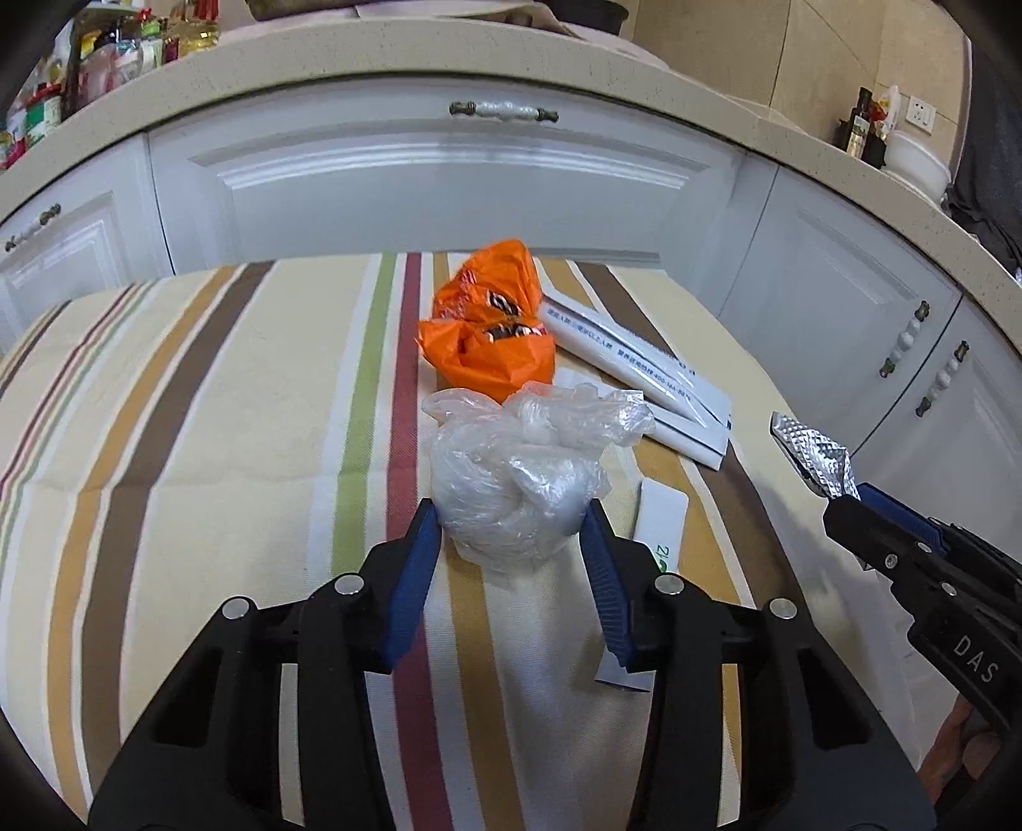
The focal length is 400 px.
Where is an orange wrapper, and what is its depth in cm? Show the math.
Position in the image: (484, 339)
Endpoints: (421, 347), (538, 310)
Apparent size = √((538 − 421)² + (347 − 310)²) = 123 px
True size ≈ 5.6 cm
Distance from the camera = focal length × true size / apparent size = 400 × 5.6 / 123 = 18.2 cm
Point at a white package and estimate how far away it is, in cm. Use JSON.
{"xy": [516, 474], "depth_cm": 10.4}
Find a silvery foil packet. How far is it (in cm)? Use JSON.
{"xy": [817, 457], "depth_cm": 12.9}
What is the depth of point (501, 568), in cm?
12.7
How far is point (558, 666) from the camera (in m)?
0.11
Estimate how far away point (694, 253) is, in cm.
58.9
